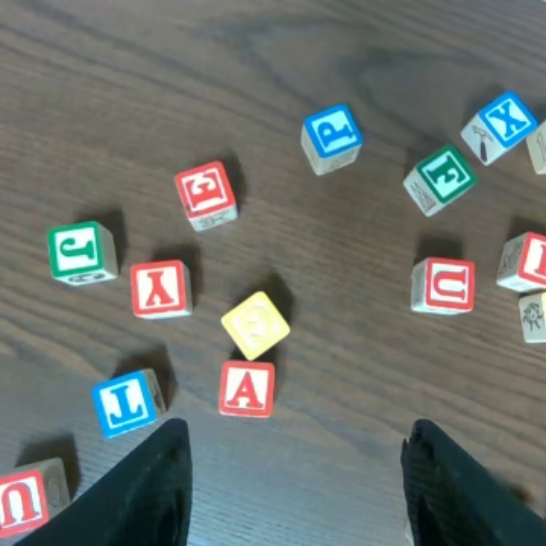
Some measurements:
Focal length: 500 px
Q1. When swapping the blue-lettered cube at (129,402) and the yellow cube at (258,322), which object travels toward the right of the frame: the yellow cube at (258,322) or the blue-lettered cube at (129,402)?
A1. The blue-lettered cube

Q2. If the camera image were accidentally flipped horizontally twice, which side of the gripper would the blue-lettered cube at (129,402) be on, right or left?
A2. Left

